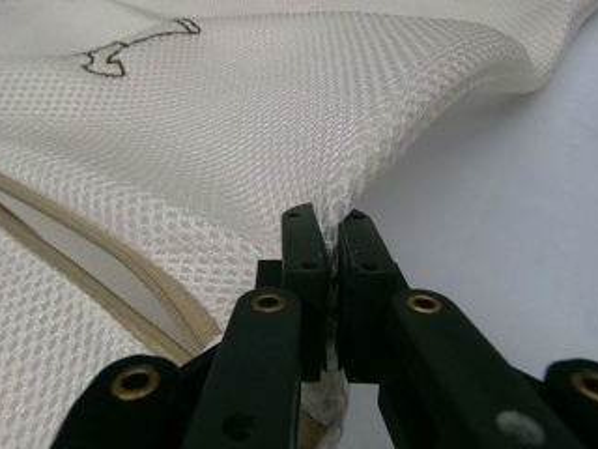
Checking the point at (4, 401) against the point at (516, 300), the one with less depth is the point at (4, 401).
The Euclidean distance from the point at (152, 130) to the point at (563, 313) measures 19.1 cm.
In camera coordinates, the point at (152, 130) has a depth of 18.7 cm.
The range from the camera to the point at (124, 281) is 11.3 cm.
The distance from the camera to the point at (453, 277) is 17.4 cm.
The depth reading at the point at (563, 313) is 16.1 cm.
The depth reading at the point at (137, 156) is 17.1 cm.
